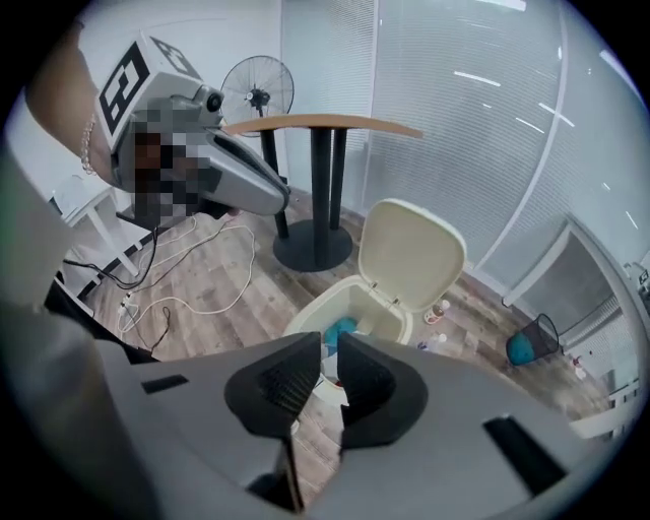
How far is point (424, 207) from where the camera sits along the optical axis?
0.959 m

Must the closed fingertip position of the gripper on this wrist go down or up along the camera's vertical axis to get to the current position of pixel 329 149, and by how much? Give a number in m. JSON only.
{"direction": "up", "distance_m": 0.451}

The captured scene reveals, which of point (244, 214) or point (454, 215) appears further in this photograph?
point (244, 214)

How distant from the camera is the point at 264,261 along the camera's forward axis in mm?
921

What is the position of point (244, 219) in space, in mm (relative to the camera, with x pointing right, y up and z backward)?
(-712, 336, -1213)

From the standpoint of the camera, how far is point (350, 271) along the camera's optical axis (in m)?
0.904

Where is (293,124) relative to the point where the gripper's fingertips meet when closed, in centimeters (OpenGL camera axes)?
(-5.9, 31.4, -13.2)

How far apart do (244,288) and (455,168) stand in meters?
1.424

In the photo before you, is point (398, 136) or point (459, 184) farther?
point (398, 136)

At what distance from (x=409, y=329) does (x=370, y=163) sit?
1170mm

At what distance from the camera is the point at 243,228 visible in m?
1.141

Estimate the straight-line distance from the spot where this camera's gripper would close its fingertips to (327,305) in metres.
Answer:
0.270

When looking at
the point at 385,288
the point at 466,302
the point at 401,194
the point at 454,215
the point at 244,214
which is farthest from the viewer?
the point at 244,214

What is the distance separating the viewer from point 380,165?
3.305 ft

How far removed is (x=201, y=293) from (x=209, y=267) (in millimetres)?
192

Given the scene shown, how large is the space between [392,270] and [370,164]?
3.513ft

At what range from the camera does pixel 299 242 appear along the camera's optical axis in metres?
1.042

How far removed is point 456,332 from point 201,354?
1.285 metres

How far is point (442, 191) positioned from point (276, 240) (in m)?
1.169

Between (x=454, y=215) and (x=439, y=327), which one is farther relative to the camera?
(x=454, y=215)

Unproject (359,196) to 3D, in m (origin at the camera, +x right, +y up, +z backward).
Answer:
(0.281, 0.550, -1.287)

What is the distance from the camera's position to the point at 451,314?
0.708m

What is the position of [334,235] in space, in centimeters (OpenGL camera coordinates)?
(5.5, 17.4, -111.1)

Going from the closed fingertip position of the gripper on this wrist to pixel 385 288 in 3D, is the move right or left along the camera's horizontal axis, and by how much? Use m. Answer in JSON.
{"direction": "right", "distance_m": 0.149}

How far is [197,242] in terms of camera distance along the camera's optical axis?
1023 mm

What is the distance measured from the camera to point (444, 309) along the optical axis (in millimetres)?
724

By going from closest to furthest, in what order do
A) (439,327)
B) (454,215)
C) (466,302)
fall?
1. (439,327)
2. (466,302)
3. (454,215)
